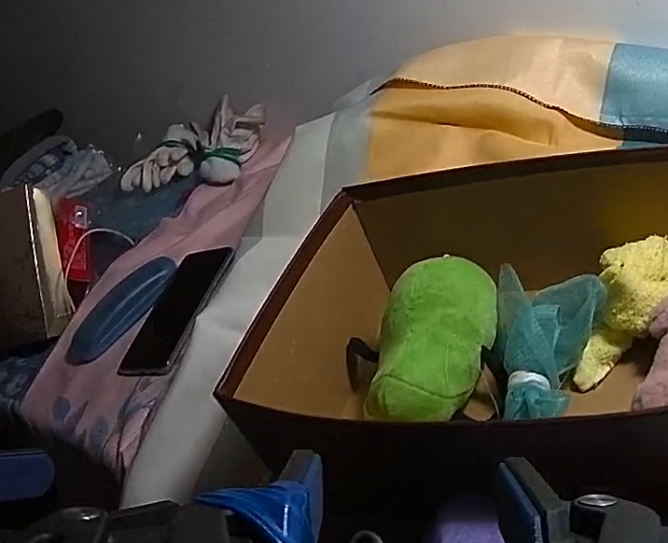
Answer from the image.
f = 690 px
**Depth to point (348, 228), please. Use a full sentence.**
Point (348, 228) appears at a camera distance of 0.510 meters.

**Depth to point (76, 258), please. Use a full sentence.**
Point (76, 258) appears at a camera distance of 0.870 meters.

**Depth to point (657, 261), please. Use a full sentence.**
Point (657, 261) appears at a camera distance of 0.410 meters.

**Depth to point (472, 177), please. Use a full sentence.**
Point (472, 177) appears at a camera distance of 0.466 meters.

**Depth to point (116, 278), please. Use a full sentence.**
Point (116, 278) appears at a camera distance of 0.798 meters.

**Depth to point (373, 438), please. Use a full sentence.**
Point (373, 438) appears at a camera distance of 0.318 meters.

